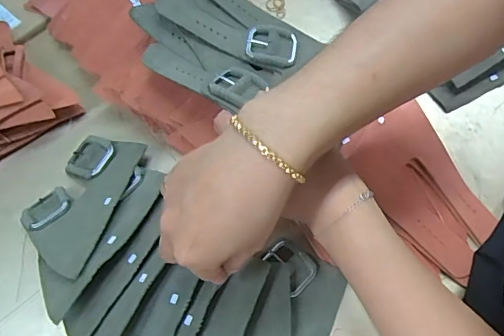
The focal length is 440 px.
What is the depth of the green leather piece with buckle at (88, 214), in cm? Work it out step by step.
Endpoints: (133, 142), (59, 274)
Physical size ≈ 13.9 cm
Apparent size = √((133 − 59)² + (274 − 142)²) = 151 px
Distance from the camera = focal length × physical size ÷ apparent size = 440 × 13.9 ÷ 151 = 40.5 cm
